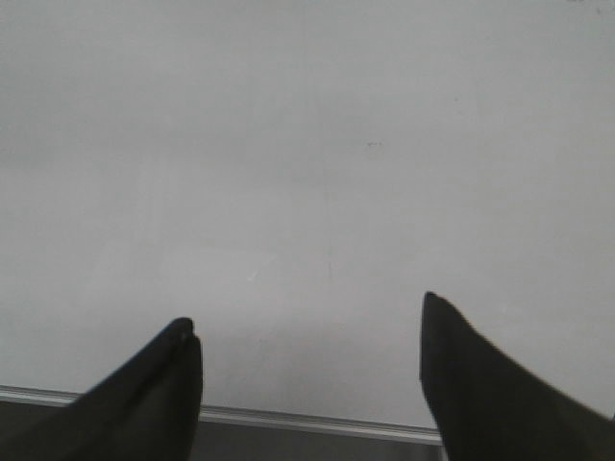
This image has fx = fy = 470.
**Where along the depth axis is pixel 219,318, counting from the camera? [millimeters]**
Around 361 millimeters

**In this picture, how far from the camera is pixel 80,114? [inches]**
Around 11.6 inches

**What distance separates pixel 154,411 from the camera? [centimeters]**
Around 8.5 centimeters

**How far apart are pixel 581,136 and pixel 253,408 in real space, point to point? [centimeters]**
Around 31.8 centimeters

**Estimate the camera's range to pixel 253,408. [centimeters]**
Around 40.2 centimeters

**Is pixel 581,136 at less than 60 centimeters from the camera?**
Yes

